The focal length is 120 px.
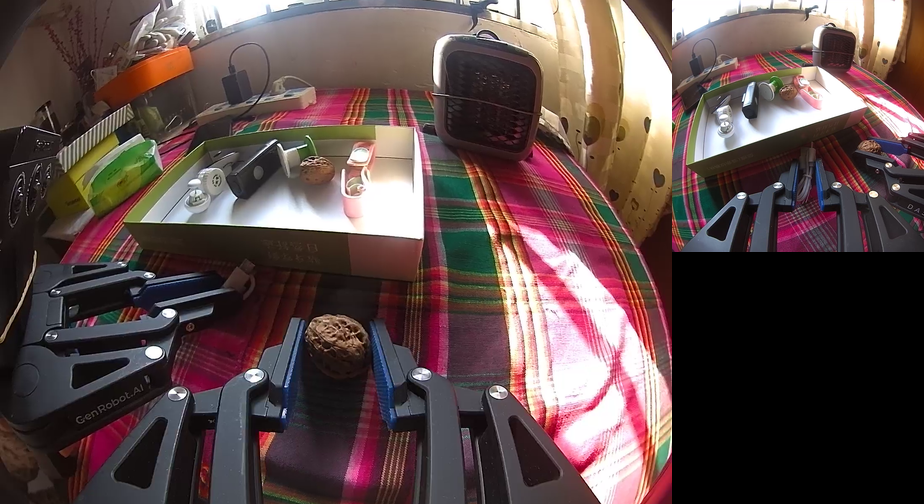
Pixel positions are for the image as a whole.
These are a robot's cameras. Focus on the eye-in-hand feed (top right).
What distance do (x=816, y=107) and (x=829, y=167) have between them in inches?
3.86

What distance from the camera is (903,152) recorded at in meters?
0.10

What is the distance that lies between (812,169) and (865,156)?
0.190ft

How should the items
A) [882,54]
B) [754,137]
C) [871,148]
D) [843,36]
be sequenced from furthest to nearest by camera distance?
[882,54] > [843,36] > [754,137] > [871,148]

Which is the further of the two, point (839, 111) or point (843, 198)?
point (839, 111)

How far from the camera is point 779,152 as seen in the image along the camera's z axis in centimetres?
13.2

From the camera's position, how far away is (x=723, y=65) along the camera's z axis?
0.29 metres

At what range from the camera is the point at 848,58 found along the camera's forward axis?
26.3cm

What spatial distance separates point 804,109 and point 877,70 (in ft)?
2.80

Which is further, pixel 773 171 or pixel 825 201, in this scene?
pixel 773 171

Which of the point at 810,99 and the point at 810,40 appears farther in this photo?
the point at 810,40

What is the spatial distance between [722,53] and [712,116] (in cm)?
39.7

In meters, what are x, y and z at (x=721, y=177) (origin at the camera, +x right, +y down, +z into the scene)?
(-0.091, 0.058, 0.110)

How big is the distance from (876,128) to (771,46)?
0.54m

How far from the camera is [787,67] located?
0.31m

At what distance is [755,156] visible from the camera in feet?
0.39

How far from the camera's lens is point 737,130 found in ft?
0.51

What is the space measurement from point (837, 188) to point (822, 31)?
30.0 cm

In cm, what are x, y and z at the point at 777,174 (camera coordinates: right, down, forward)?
(-2.3, 5.2, 12.0)

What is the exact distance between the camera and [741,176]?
114 millimetres

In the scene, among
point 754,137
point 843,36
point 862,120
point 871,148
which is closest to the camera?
point 871,148

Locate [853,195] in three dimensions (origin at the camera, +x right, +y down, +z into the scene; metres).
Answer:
(0.035, 0.045, 0.061)

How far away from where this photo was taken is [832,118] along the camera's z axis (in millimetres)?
127
